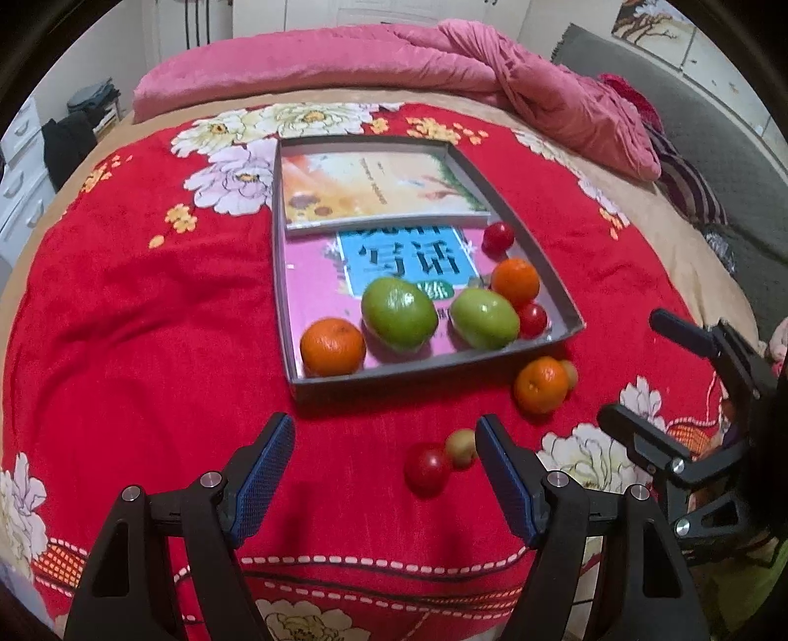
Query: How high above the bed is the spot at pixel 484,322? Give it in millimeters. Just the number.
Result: 30
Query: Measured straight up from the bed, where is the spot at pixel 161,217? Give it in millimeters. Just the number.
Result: 0
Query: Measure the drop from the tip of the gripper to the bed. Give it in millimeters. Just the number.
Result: 52
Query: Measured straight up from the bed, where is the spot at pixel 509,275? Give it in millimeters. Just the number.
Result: 27
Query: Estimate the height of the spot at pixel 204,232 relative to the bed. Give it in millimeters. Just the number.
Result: 0
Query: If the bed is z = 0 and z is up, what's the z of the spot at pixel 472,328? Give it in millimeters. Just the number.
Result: 24
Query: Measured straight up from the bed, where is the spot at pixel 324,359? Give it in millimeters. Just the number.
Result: 27
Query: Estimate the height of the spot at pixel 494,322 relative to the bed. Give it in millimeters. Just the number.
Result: 32
